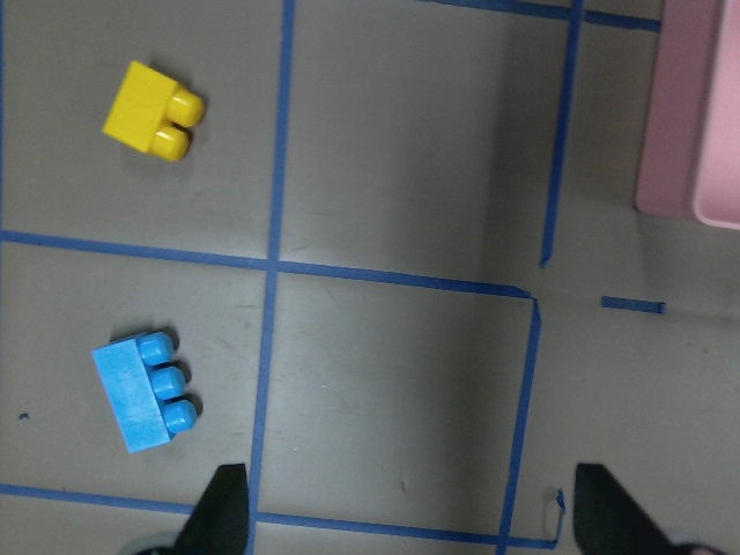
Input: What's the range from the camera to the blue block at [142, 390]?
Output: 45.5 cm.
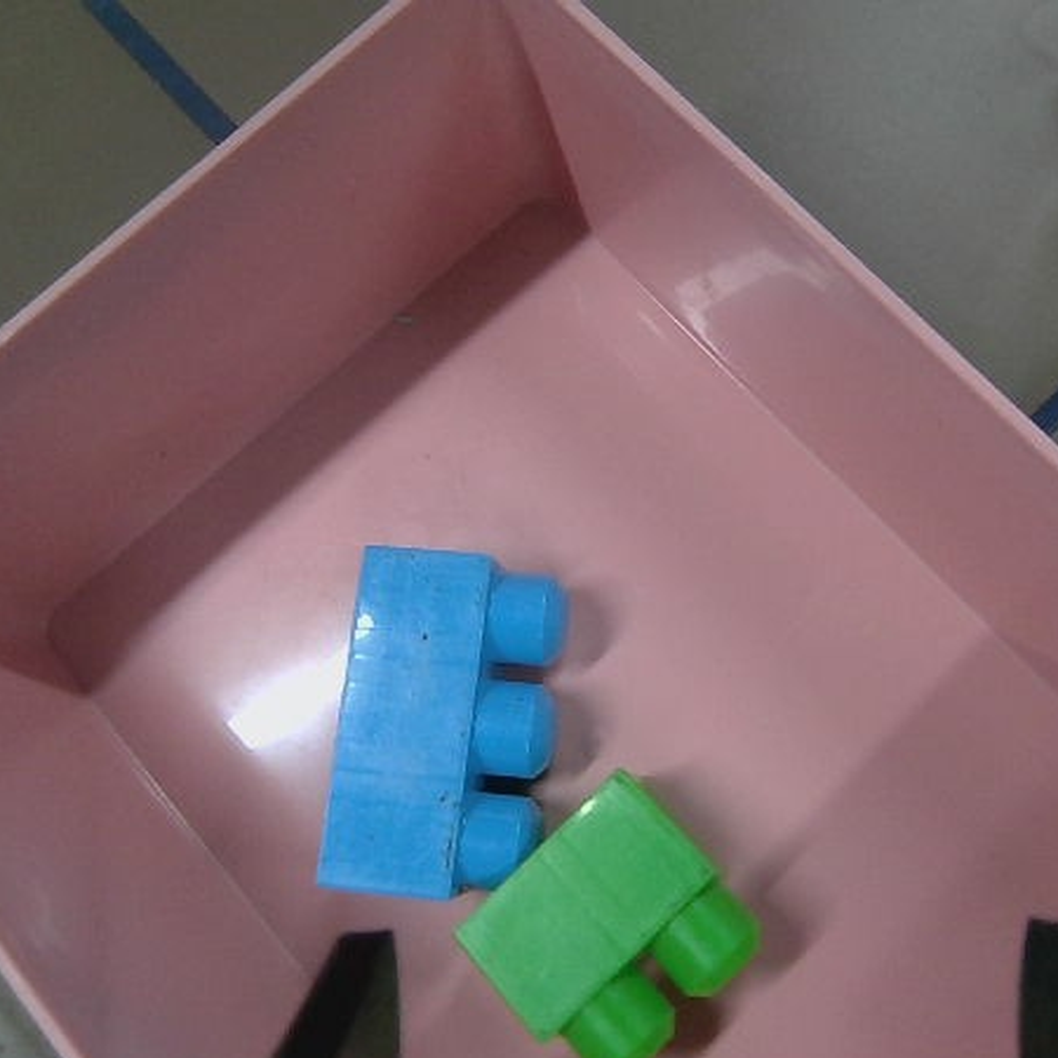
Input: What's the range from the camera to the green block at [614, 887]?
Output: 29.1 cm.
